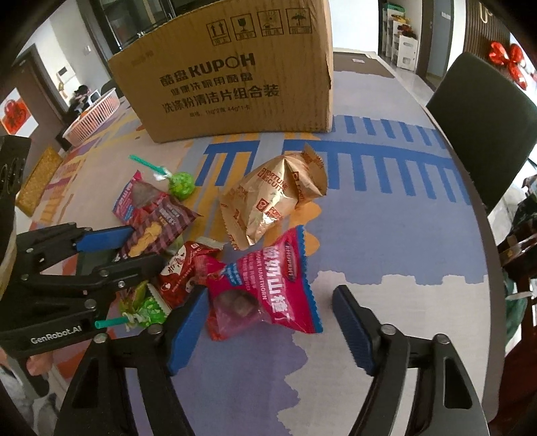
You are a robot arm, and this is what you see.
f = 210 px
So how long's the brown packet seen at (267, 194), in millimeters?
It's 80 millimeters long.
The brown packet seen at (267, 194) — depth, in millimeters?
The camera is 121 millimeters from the brown packet seen at (267, 194).
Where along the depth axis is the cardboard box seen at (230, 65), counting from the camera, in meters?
Estimated at 0.134 meters.
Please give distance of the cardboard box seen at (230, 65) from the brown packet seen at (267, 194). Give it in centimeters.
Close to 12.6 centimeters.
